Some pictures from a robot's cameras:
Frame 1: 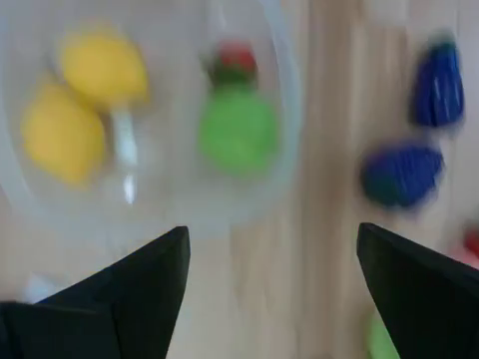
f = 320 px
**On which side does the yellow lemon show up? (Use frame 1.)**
Left.

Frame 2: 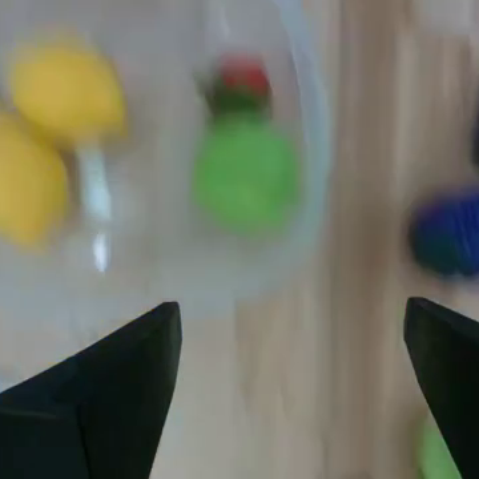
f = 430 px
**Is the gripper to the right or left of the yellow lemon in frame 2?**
Right.

